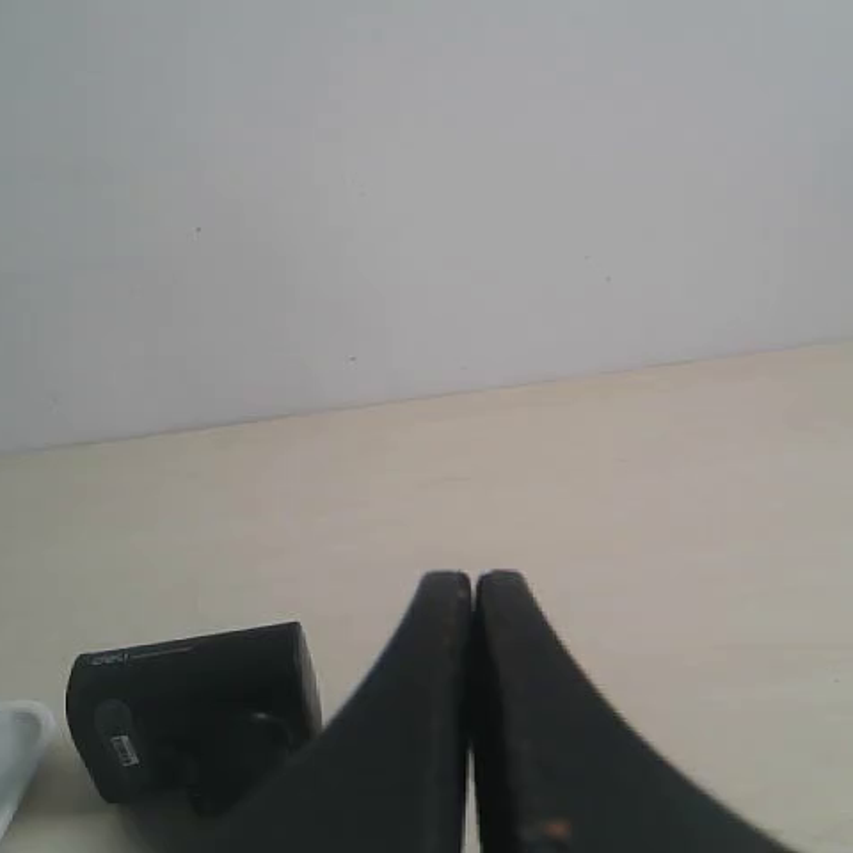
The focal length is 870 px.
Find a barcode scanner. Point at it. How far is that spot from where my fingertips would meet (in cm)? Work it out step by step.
Where the fingertips would meet: at (464, 623), depth ≈ 12.0 cm
Barcode scanner: at (196, 702), depth ≈ 35.9 cm
Ahead = object depth - fingertip depth = 35.9 - 12.0 = 23.9 cm
Right of the fingertips ≈ -11.0 cm
Down from the fingertips ≈ 9.5 cm
Distance = √(ahead² + right² + down²) = √(23.9² + (-11.0)² + 9.5²) = 28.0 cm
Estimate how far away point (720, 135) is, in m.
0.599
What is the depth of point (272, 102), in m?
0.570
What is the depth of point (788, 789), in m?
0.341
